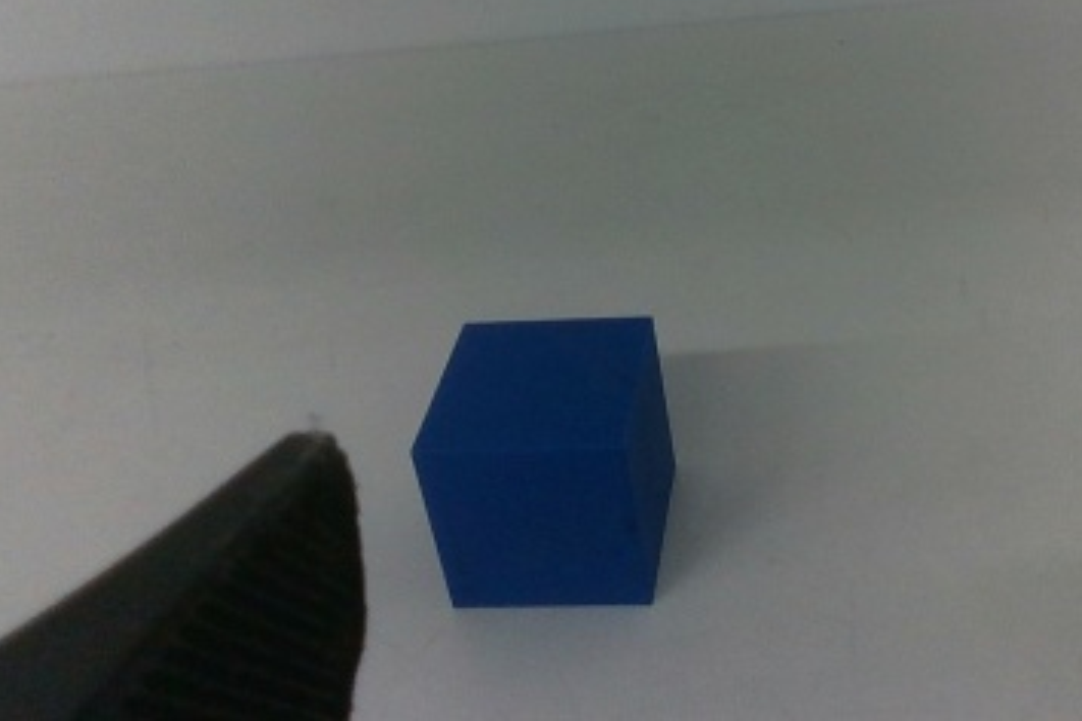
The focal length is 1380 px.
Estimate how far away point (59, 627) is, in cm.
8.5
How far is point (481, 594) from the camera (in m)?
0.33
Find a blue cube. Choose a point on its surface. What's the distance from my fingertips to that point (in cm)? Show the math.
Where the fingertips would meet: pixel (771, 550), depth ≈ 11.9 cm
Blue cube: pixel (545, 432), depth ≈ 31.1 cm
Forward = object depth − fingertip depth = 31.1 − 11.9 = 19.2 cm
Right of the fingertips ≈ -3.9 cm
Down from the fingertips ≈ 2.5 cm
Distance = √(forward² + right² + down²) = √(19.2² + (-3.9)² + 2.5²) = 19.8 cm
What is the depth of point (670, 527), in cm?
35.4
